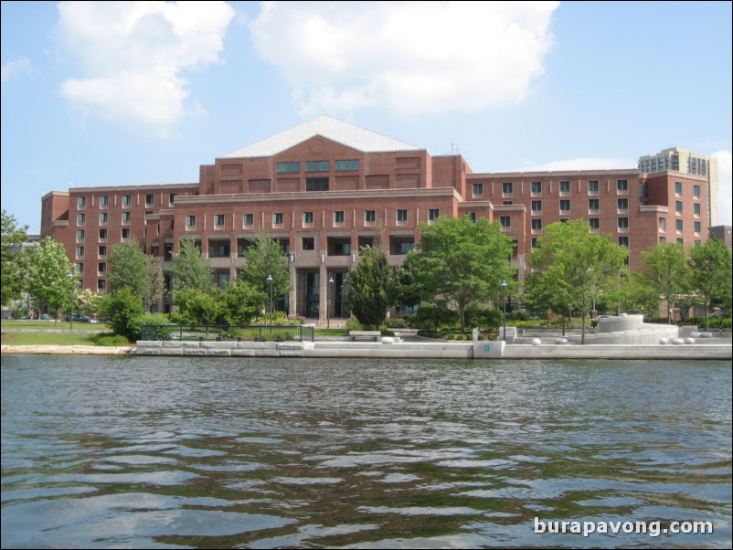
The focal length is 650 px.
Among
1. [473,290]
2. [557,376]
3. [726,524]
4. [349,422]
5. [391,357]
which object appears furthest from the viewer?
[473,290]

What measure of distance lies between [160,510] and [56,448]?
1.88 metres

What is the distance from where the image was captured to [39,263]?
5316 mm

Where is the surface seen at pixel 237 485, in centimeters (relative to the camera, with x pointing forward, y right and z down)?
(873, -175, 284)

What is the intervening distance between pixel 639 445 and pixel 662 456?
3.65 ft

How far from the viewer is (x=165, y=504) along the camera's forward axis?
24.6 feet

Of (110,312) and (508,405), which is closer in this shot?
(508,405)

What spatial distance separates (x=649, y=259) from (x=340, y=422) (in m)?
63.5

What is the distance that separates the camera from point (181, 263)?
73.8 m

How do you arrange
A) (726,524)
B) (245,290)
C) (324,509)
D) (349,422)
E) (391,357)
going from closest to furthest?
(726,524) → (324,509) → (349,422) → (391,357) → (245,290)

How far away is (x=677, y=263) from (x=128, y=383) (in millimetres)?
47894

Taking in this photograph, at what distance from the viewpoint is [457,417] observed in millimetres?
15602

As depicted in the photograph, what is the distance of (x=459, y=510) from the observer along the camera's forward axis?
7.71 metres

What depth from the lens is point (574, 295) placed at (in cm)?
5569

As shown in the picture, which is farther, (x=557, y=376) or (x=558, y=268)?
(x=558, y=268)

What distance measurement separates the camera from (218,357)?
1547 inches

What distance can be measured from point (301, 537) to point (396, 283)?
191ft

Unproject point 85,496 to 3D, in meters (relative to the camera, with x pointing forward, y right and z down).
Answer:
(7.14, -3.10, 2.44)

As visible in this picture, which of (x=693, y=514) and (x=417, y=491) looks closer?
(x=693, y=514)

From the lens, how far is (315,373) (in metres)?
28.7

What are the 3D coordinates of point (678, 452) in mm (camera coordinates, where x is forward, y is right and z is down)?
(10055, 4848, 2761)

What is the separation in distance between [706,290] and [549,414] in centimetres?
460

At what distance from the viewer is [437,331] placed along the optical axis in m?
56.9
